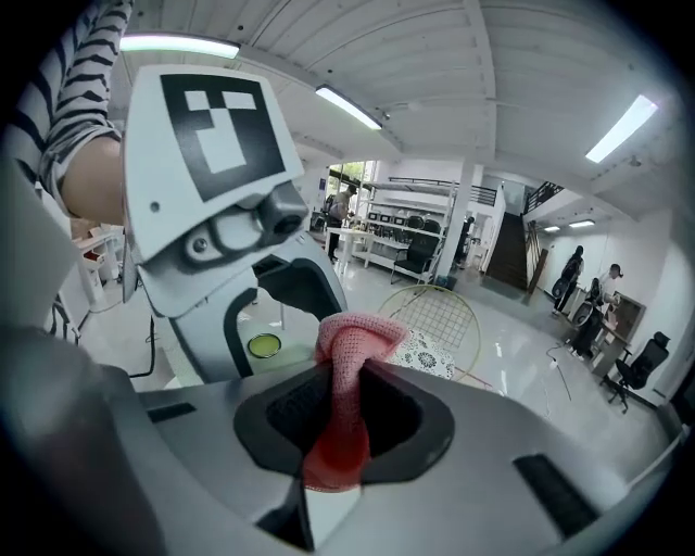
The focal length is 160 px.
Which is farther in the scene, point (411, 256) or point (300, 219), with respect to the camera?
point (411, 256)

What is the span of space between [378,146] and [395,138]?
555 mm

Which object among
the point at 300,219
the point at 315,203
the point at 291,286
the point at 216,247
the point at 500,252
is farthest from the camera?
the point at 315,203

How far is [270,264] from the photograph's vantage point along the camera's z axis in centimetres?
11.3

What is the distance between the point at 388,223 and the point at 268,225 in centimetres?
348.8

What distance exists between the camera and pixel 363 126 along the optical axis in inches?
95.70

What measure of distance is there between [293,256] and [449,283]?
3424 millimetres

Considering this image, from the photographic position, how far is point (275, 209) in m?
0.076

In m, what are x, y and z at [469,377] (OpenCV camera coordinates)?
(1.102, 0.894, 1.166)

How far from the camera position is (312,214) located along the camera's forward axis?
224.89 inches

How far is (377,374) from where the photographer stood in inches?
3.27

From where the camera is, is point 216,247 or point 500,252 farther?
point 500,252

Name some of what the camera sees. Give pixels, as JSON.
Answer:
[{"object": "wire-backed chair", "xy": [429, 353]}]

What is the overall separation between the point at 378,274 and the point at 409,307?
1228 millimetres

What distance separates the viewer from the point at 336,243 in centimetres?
355.4

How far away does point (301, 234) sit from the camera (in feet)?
0.402

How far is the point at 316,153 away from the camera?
391.6 cm

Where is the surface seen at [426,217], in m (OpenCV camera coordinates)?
(1.544, -1.236, 2.990)
